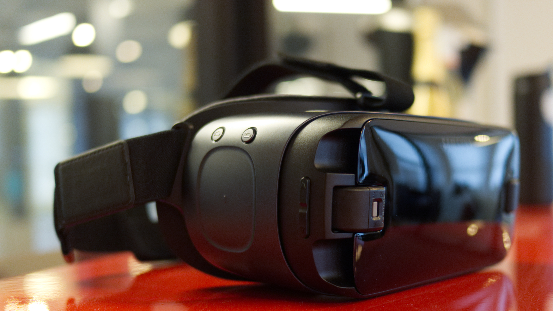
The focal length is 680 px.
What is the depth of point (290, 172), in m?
0.35
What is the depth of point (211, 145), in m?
0.39
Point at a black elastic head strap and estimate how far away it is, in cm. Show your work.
Position in the image: (326, 72)
Opposite edges: (246, 72), (413, 93)
Size in pixels = √((413 − 246)² + (93 − 72)²) = 168 px
True size ≈ 10.8 cm
Distance = focal length × true size / size in pixels = 680 × 10.8 / 168 = 43.7 cm
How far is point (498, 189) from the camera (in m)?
0.45
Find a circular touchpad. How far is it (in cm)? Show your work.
Position in the image: (226, 198)
Opposite edges: (224, 146), (230, 251)
Size in pixels = √((230 − 224)² + (251 − 146)²) = 105 px
True size ≈ 5.8 cm
Distance = focal length × true size / size in pixels = 680 × 5.8 / 105 = 37.6 cm
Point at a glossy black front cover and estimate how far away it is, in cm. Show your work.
Position in the image: (416, 205)
Opposite edges: (280, 215), (517, 175)
Size in pixels = √((517 − 280)² + (215 − 175)²) = 240 px
True size ≈ 13.4 cm
Distance = focal length × true size / size in pixels = 680 × 13.4 / 240 = 38.0 cm
